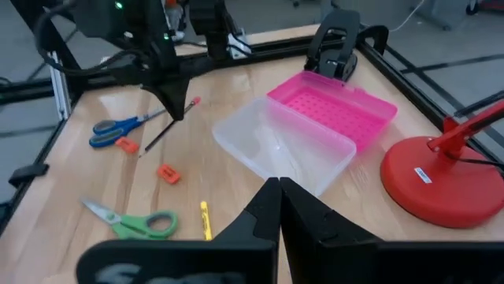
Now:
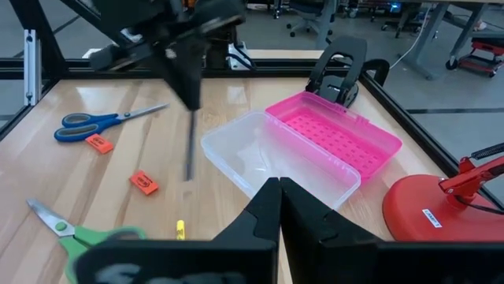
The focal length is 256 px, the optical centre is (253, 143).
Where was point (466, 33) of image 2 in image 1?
out of view
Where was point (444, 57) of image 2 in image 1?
[463, 2]
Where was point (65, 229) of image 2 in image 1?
[113, 219]
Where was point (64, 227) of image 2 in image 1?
[112, 217]
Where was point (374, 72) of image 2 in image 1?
[373, 39]
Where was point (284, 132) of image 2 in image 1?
[286, 114]
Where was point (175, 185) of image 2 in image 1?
[195, 173]
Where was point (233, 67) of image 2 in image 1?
[234, 56]
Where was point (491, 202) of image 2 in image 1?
[483, 154]
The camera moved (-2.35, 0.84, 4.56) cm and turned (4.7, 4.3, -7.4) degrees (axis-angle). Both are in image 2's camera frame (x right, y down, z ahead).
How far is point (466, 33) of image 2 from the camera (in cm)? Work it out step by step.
Same point in image 1: out of view, so can't triangulate
Estimated depth ≈ 268.2 cm
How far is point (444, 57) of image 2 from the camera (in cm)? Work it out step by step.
Same point in image 1: (463, 2)
Lens distortion: small
With the camera's turn undone = (463, 2) rotated by (-4.7, -4.3, 7.4) degrees = (440, 59)
Shift in x = 440 − 444 = -4 px, too small to triangulate
Estimated depth ≈ 303.2 cm
